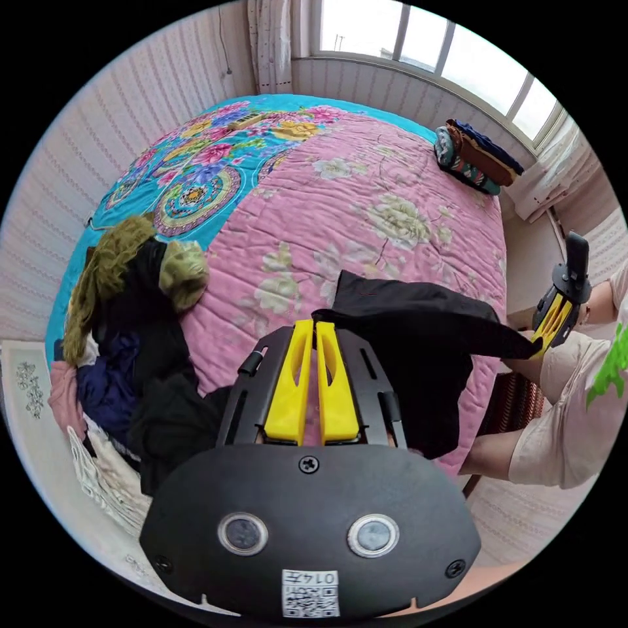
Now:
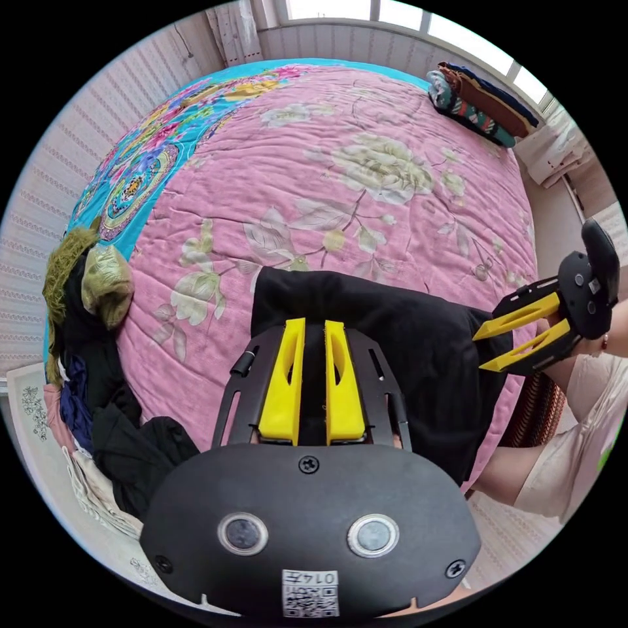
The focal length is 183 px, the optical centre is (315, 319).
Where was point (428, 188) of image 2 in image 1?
[427, 238]
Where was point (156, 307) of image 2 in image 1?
[238, 298]
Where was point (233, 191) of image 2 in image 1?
[303, 226]
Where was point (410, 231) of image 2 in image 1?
[414, 267]
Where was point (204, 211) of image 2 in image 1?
[280, 235]
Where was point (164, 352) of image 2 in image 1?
[243, 332]
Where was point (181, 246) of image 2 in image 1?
[261, 257]
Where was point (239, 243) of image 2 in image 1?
[310, 263]
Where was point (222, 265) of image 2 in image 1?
[299, 276]
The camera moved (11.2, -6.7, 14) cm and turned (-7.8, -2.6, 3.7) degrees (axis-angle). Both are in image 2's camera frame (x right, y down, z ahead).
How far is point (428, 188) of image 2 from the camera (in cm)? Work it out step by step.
Same point in image 1: (427, 238)
Lens distortion: too large to triangulate
Depth ≈ 24.7 cm
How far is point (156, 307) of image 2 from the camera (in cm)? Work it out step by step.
Same point in image 1: (238, 298)
Lens distortion: too large to triangulate
Depth ≈ 24.3 cm
